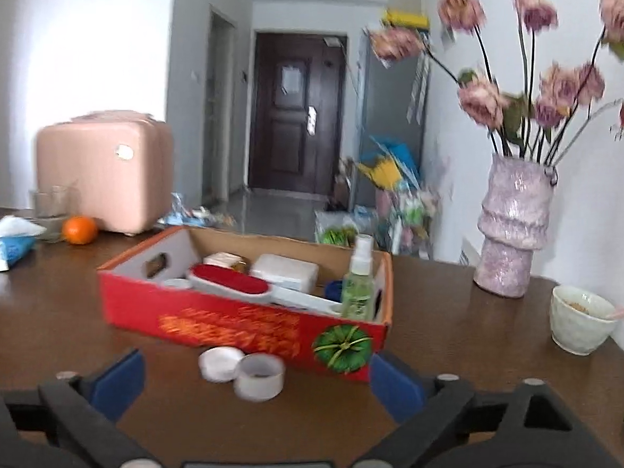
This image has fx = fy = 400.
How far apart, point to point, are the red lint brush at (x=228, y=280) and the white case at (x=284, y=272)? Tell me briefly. My estimate is 3.1 inches.
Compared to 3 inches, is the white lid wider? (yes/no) no
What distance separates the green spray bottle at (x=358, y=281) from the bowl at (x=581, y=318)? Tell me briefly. They're about 12.6 inches apart.
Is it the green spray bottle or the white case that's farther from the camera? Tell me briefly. The white case lies farther out.
